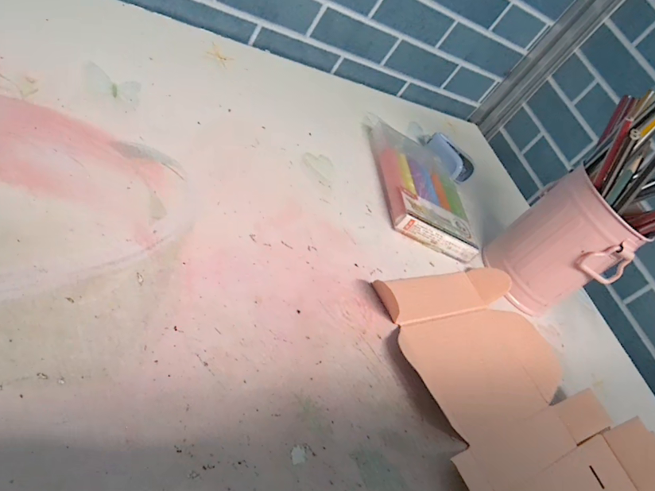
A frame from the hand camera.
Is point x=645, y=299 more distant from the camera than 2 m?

no

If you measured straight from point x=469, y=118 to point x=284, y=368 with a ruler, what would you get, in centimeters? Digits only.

69.3

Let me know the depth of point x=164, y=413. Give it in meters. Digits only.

0.267

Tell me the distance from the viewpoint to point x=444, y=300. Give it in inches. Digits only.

20.0

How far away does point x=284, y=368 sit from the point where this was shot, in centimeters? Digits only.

34.1

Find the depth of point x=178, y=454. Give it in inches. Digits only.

10.1

